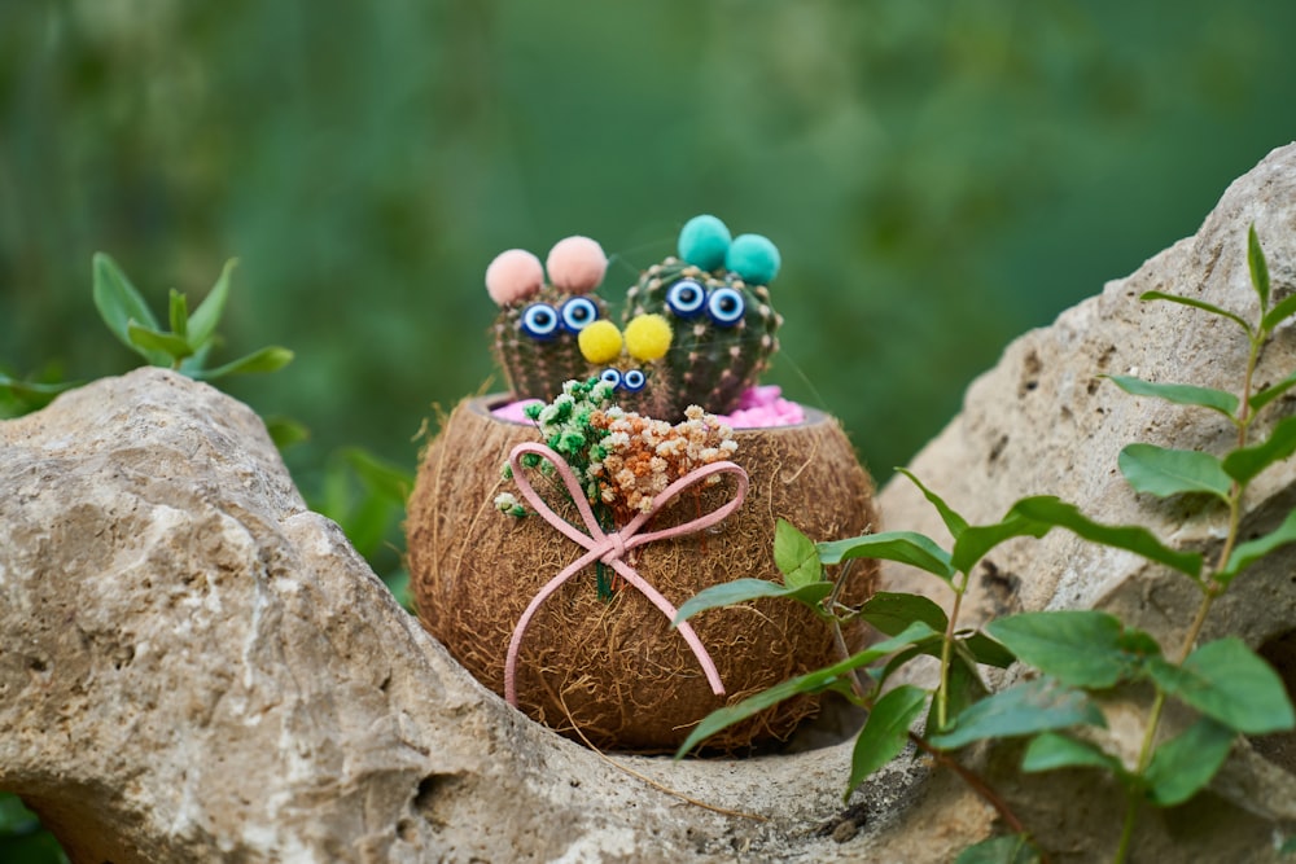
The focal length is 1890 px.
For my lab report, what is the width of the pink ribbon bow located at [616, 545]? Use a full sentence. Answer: The breadth of the pink ribbon bow located at [616, 545] is about 6.9 centimetres.
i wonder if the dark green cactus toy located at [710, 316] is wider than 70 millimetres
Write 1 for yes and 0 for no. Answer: 0
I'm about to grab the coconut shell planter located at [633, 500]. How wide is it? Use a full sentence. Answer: For the coconut shell planter located at [633, 500], the width is 12.2 centimetres.
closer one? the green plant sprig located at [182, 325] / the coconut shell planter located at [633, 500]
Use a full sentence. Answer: In the depth comparison of the green plant sprig located at [182, 325] and the coconut shell planter located at [633, 500], the closer one is the coconut shell planter.
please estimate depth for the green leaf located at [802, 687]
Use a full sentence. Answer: Measured from the camera, the green leaf located at [802, 687] is 41.6 centimetres away.
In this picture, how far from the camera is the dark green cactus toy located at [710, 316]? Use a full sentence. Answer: The camera is separated from the dark green cactus toy located at [710, 316] by 51.2 centimetres.
